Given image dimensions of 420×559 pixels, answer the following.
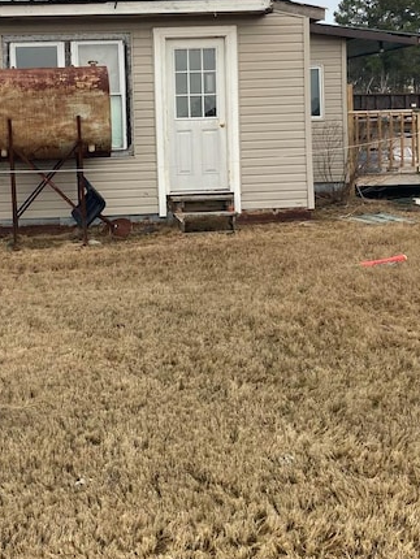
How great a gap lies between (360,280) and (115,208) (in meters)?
4.50

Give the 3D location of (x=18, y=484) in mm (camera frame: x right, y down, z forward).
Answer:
(-778, 821, 2730)

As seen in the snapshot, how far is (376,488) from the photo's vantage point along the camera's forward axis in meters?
2.79

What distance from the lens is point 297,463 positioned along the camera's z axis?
296 cm

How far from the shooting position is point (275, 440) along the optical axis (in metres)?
3.15

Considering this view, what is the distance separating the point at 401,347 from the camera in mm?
4435

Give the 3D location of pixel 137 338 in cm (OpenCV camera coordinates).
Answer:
(-50, 40, 457)

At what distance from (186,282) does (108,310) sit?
113 cm

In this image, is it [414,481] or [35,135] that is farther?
[35,135]

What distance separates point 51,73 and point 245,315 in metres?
4.77

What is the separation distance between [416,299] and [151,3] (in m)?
5.68

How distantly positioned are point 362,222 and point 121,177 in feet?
11.6

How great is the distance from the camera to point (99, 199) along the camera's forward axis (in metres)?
9.19

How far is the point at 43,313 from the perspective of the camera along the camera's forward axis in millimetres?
5254

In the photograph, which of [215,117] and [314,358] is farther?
[215,117]

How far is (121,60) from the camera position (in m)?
9.16

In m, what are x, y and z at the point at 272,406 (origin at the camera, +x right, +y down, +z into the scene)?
(0.31, 0.63, 3.52)

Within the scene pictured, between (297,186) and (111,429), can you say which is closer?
(111,429)

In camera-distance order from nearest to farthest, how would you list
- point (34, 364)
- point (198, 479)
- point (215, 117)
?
1. point (198, 479)
2. point (34, 364)
3. point (215, 117)

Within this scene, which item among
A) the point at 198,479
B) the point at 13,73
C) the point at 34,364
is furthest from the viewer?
the point at 13,73

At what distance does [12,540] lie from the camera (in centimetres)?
237

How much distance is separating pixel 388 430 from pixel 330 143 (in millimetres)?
11127

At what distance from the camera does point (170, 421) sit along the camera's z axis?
3315 mm
